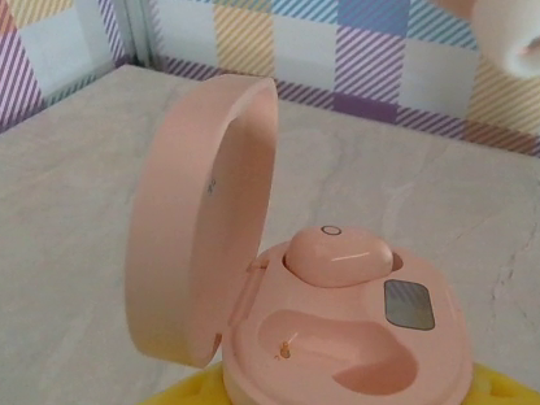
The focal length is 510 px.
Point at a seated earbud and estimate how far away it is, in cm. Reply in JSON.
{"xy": [323, 256], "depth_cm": 9.4}
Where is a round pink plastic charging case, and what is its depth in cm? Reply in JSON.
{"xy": [347, 399], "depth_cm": 6.6}
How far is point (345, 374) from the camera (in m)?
0.077
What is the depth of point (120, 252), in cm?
41.0
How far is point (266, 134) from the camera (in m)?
0.102
